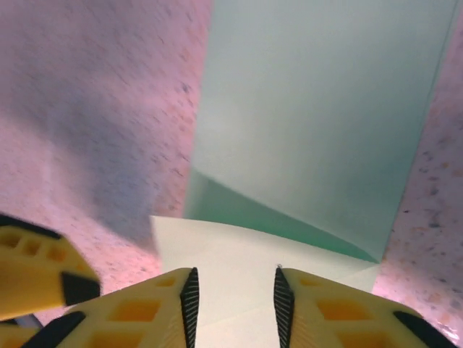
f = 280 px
Prompt: With respect to the gripper, is the pale mint-green paper sheet at pixel x=317, y=86 located on the left or on the right?
a. right
b. left
Response: a

Prompt: Where does the pale mint-green paper sheet at pixel x=317, y=86 lie vertically with respect to the gripper's line of approach, according to the wrist camera?
a. down: 0.054 meters
b. up: 0.054 meters
Response: b

Prompt: The pale mint-green paper sheet at pixel x=317, y=86: still ahead of the fingertips after they advance 0.029 meters in the direction they face?
a. Yes
b. No
Response: a

